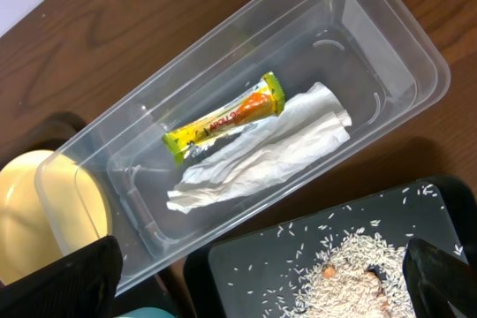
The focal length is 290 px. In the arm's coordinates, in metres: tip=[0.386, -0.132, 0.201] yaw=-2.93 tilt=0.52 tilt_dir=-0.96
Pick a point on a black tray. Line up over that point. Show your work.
Black tray: pixel (442, 213)
Going straight down, the gripper lands at: (303, 199)
Error right in the image ≈ 0.131 m
Error up in the image ≈ -0.009 m
Image right, in the arm's axes = (cos(yaw), sin(yaw)) = (cos(-2.93), sin(-2.93)) = (-0.978, -0.210)
Image up, in the arm's axes = (-sin(yaw), cos(yaw)) = (0.210, -0.978)
Move = error right × image right + error up × image up = 0.131 × (-0.978, -0.210) + (-0.009) × (0.210, -0.978) = (-0.130, -0.019) m
New position = tip + move = (0.386, -0.132) + (-0.130, -0.019) = (0.256, -0.151) m
Distance to move = √((-0.130)² + (-0.019)²) = 0.131 m
Lined up before moving (within 0.02 m)? 0.131 ≥ 0.02, so no
